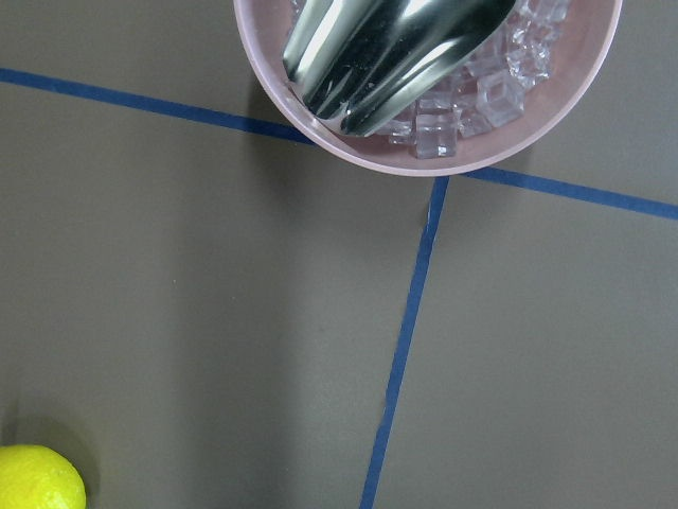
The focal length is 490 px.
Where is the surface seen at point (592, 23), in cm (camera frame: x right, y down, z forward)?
(13.7, -12.5, 26.6)

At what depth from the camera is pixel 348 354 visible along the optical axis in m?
0.374

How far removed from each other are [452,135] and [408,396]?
0.198 meters

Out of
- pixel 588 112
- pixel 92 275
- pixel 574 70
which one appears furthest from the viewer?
pixel 92 275

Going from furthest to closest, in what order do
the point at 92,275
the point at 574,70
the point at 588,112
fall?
the point at 92,275
the point at 588,112
the point at 574,70

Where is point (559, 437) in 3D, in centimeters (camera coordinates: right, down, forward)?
(16.9, 14.2, 37.7)

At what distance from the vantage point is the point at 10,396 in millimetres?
386

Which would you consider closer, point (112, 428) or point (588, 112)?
point (588, 112)

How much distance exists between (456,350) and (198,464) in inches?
8.74

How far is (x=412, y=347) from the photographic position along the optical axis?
37.2cm

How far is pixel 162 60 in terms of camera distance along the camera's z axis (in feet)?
1.156

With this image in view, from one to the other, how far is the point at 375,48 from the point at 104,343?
293 mm

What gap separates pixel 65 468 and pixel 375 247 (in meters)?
0.290

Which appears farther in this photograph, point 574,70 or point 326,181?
point 326,181

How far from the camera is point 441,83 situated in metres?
0.297

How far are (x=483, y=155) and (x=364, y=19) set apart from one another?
0.100m

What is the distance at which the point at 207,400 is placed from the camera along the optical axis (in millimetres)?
382

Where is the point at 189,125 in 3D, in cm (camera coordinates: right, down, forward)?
(-11.0, -9.3, 35.7)

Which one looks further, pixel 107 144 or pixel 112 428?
pixel 112 428

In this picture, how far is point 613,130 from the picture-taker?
348 millimetres

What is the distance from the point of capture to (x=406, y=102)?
277mm

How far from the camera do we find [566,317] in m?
0.366

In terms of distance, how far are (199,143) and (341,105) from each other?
0.124 m
